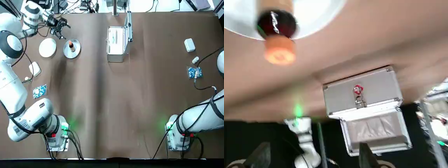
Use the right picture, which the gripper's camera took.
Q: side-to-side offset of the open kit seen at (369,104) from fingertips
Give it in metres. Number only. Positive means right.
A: +0.147
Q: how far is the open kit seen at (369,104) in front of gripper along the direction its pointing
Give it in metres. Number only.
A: 0.327
